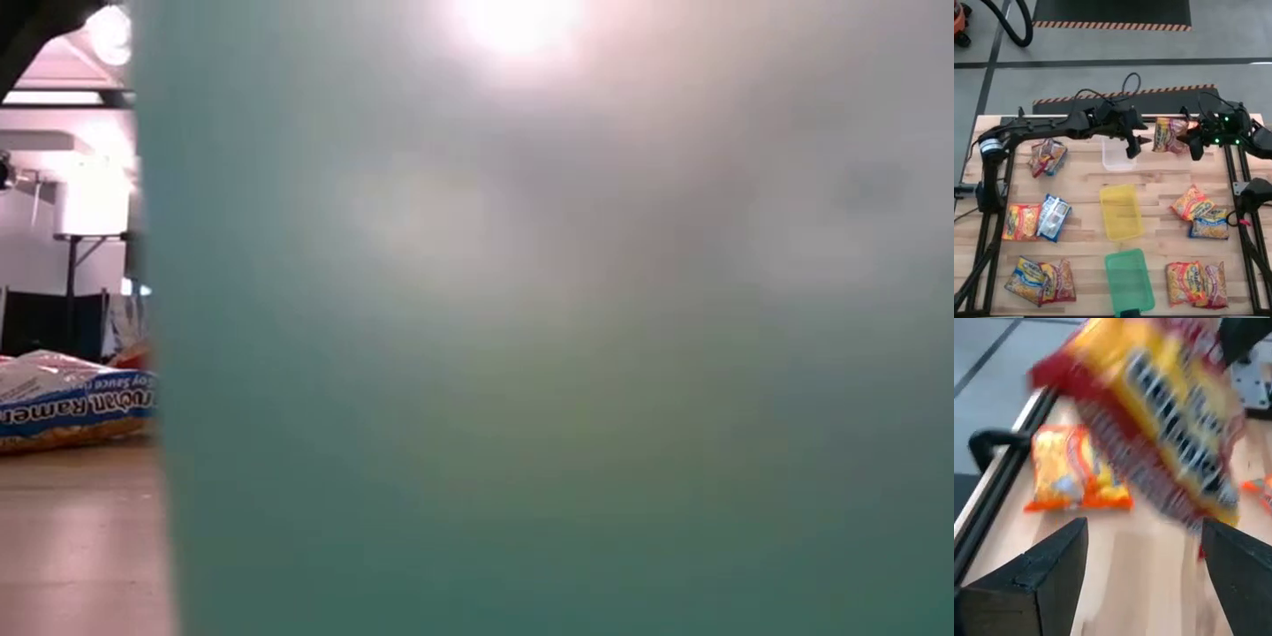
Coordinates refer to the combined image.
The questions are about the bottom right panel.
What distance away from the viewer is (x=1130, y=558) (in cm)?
29.8

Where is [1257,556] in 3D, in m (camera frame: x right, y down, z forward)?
(0.037, 0.020, 0.072)

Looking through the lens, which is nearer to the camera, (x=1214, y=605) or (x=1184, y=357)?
(x=1184, y=357)

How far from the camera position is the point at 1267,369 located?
48.5cm

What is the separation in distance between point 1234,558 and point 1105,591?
8.63 inches

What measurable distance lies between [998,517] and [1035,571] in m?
0.29

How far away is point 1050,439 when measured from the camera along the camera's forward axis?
1.160 ft

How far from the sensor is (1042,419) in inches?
16.86

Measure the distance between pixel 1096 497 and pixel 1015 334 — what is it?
2663mm

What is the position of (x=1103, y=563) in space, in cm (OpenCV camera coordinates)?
(-0.9, 8.9, 29.4)

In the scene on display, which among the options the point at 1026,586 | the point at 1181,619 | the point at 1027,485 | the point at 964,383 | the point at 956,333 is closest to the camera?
the point at 1026,586

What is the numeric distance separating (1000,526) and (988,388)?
1.95 m

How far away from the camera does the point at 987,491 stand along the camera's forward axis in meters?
0.33

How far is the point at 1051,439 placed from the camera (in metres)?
0.35

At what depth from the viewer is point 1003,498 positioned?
342 millimetres

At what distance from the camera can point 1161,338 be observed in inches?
4.61

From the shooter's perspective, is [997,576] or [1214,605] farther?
[1214,605]
